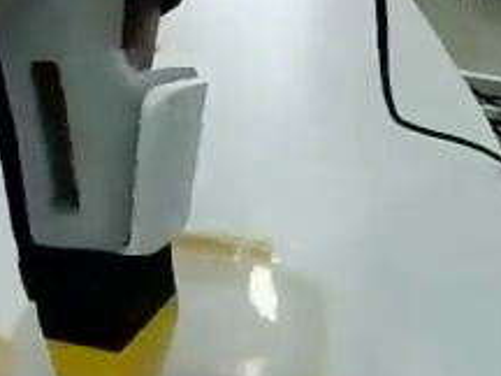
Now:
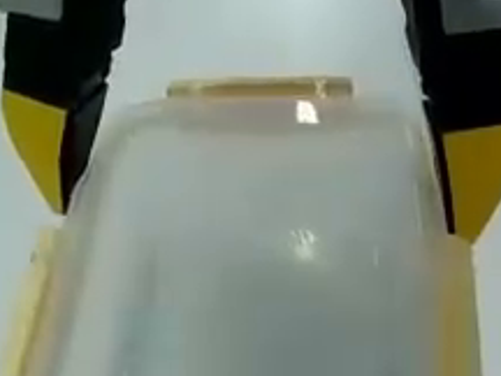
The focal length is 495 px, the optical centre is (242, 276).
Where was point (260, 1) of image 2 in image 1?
[222, 204]
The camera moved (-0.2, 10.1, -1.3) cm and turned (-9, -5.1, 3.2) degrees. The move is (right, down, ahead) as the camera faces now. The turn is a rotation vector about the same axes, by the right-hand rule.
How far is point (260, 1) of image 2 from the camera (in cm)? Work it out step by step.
Same point in image 1: (222, 204)
Lens distortion: too large to triangulate
Depth ≈ 30.9 cm
